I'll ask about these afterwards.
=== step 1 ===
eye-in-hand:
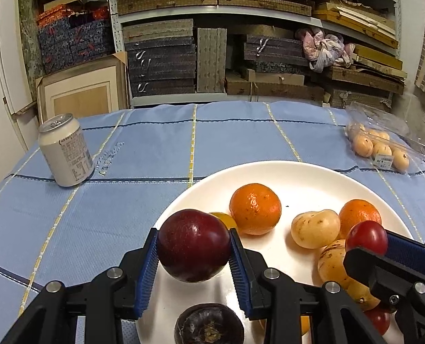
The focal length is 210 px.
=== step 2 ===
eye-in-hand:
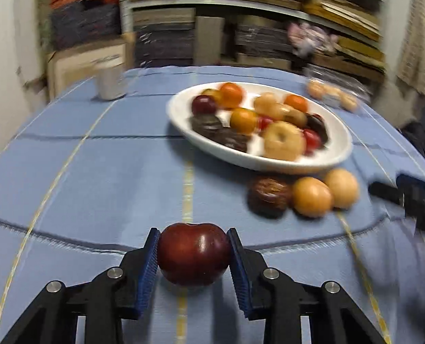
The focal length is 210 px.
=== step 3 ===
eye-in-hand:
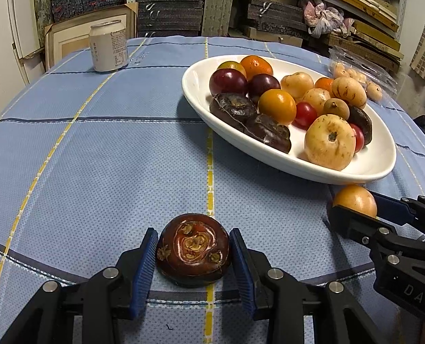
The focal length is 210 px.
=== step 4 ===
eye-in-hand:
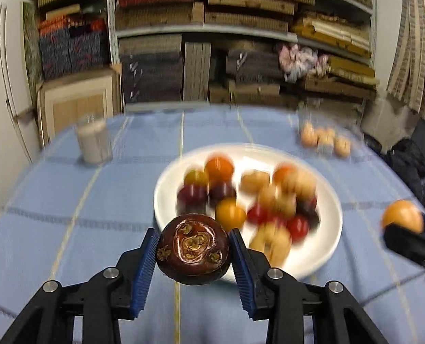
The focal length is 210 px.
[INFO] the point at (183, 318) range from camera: 167 millimeters
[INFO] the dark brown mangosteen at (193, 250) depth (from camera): 100 millimeters
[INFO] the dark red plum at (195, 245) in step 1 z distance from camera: 91 millimeters
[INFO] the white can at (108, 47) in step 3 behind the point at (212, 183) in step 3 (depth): 108 millimeters
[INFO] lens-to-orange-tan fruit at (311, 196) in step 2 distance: 167 millimeters
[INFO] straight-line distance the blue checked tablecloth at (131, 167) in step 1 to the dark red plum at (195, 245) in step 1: 217 millimeters
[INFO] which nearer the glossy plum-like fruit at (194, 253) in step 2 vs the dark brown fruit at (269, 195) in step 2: The glossy plum-like fruit
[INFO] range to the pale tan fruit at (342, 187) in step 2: 178 millimeters
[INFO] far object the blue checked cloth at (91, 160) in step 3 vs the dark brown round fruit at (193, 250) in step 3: The blue checked cloth
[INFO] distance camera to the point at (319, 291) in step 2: 69 millimeters
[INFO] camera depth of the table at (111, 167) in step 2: 215 millimeters
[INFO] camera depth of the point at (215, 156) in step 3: 177 millimeters
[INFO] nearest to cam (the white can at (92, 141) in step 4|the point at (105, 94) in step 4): The white can at (92, 141) in step 4
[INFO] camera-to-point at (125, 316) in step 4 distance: 59 millimeters
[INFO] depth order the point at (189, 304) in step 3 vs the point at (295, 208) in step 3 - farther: The point at (295, 208) in step 3
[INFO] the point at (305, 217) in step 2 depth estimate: 180 millimeters
